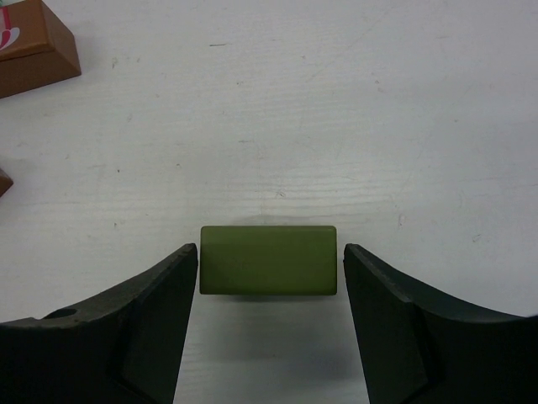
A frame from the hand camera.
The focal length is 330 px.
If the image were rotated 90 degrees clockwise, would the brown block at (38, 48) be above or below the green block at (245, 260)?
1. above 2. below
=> 1
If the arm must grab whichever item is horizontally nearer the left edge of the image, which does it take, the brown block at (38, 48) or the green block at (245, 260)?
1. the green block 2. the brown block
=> 2
